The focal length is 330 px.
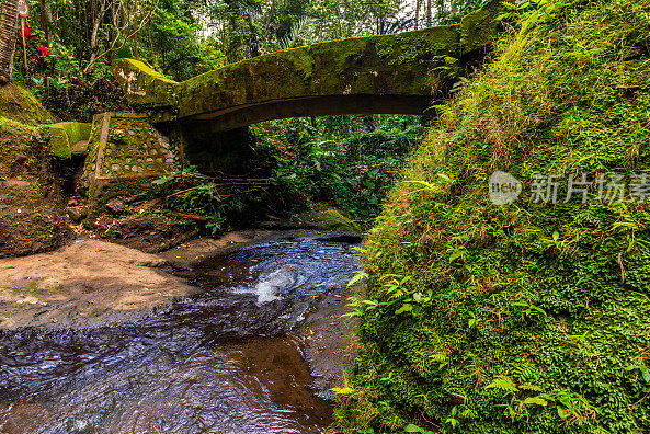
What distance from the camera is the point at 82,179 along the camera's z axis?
576 cm

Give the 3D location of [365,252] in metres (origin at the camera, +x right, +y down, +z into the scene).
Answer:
(0.29, 0.26, 2.68)

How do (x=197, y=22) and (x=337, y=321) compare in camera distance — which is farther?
(x=197, y=22)

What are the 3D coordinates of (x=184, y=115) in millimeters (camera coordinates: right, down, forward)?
(-2658, -1916, 5753)

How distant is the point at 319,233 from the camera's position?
732 cm

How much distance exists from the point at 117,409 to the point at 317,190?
289 inches

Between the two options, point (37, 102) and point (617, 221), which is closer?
point (617, 221)

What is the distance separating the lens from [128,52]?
8.63 meters

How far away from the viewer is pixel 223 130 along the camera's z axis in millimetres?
6616

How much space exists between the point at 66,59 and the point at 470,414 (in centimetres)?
1063

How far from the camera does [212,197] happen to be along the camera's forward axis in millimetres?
6270

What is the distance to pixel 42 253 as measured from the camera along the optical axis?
4.08 metres

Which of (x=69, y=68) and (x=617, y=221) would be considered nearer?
(x=617, y=221)

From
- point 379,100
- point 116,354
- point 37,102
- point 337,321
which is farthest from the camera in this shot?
point 37,102

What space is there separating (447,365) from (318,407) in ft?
3.39

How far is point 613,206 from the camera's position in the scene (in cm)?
152

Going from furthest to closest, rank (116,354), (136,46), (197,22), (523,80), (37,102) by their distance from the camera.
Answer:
(197,22)
(136,46)
(37,102)
(116,354)
(523,80)

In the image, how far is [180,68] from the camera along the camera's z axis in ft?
38.4

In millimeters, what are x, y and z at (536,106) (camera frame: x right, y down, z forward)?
(1202, -652, 1979)

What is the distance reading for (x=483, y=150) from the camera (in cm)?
216

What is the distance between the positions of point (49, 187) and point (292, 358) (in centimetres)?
507

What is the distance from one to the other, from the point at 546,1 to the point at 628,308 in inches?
87.2

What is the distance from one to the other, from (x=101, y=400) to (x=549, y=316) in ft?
8.48
